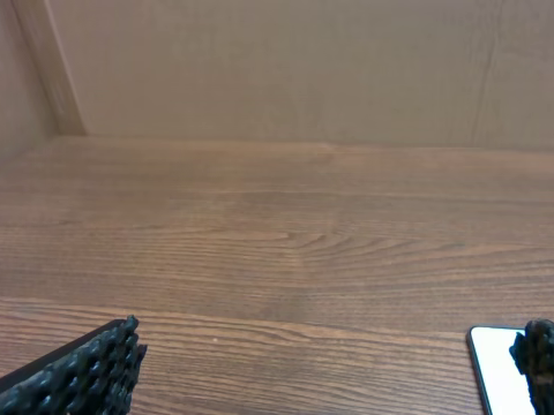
The remaining forward travel before the fingers are even with the phone is 10.6 cm.
To face the phone head-on, the arm should shift in its camera frame down.
The lateral correction needed for the phone is to the right.
